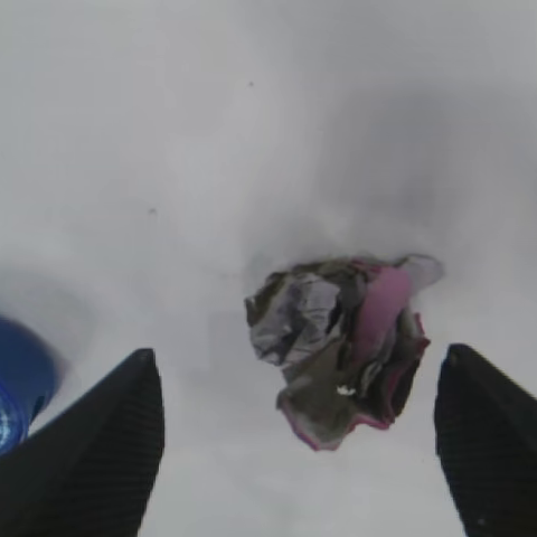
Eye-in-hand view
What does the arm have to do, in the gripper's frame, to bring its fingertips to the crumpled paper ball, in inches? Count right and up and forward as positive.
(0.4, 0.3, -0.1)
